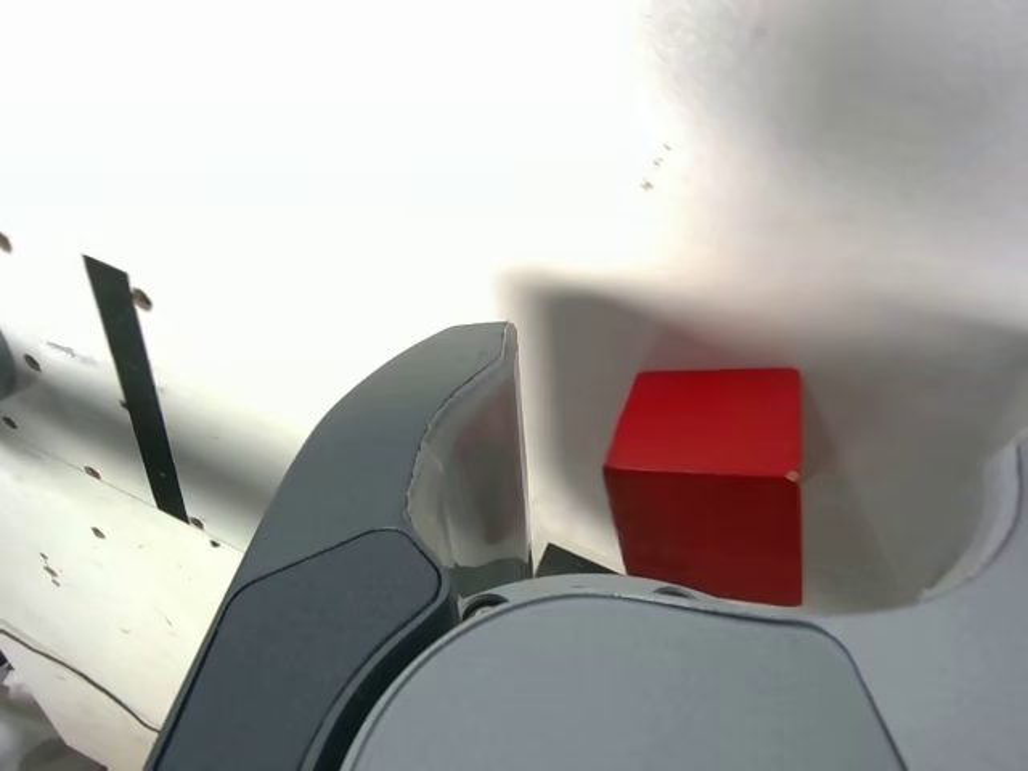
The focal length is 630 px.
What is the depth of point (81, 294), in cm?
23.8
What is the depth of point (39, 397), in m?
0.297
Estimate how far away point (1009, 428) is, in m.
0.140
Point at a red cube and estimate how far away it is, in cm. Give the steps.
Pixel: (701, 469)
Edge pixels: (608, 488), (799, 487)
Span in pixels = √((799 − 608)² + (488 − 487)²) = 191 px
True span ≈ 3.9 cm
Depth = focal length × true span / span in pixels = 630 × 3.9 / 191 = 12.9 cm
